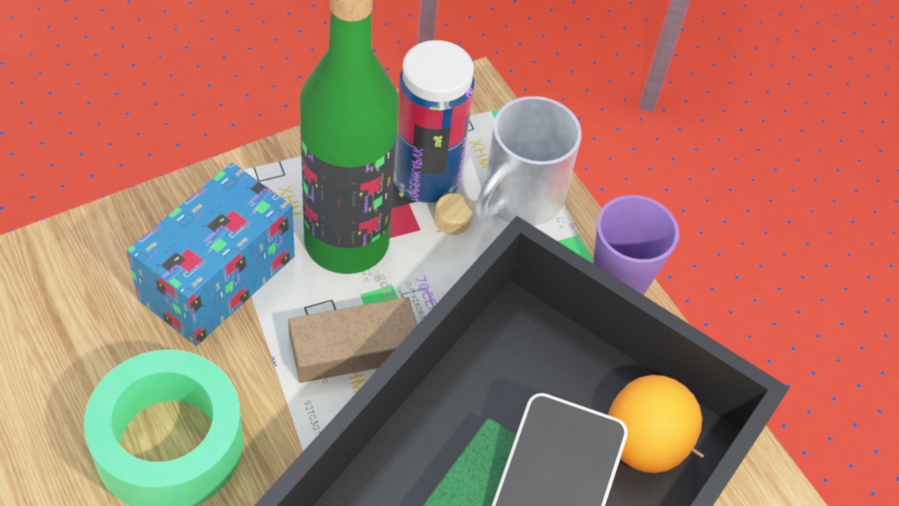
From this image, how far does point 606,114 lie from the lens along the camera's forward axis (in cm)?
203.6

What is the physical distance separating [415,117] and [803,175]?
1134 millimetres

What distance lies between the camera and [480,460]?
94.4cm

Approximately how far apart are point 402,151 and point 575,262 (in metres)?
0.187

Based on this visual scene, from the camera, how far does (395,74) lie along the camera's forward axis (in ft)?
6.726

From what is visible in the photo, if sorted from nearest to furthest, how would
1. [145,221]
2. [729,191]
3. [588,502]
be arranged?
1. [588,502]
2. [145,221]
3. [729,191]

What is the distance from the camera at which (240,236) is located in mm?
1001

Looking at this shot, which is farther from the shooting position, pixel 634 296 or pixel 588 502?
pixel 634 296

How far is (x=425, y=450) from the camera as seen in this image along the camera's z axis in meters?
0.987

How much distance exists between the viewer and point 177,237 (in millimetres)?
995

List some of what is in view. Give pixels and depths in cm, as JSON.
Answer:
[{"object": "box", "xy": [213, 253], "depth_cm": 98.9}]

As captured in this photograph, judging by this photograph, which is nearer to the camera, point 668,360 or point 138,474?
point 138,474

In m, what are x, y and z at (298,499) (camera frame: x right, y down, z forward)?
(-0.111, 0.181, 0.910)

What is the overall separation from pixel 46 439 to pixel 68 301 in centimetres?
12.8

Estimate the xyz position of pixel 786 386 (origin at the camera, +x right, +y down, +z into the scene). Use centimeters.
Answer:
(26.3, 10.4, 96.3)

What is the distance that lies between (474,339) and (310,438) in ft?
0.537

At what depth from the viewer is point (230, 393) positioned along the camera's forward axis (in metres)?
0.953

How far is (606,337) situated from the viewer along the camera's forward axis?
3.453 ft
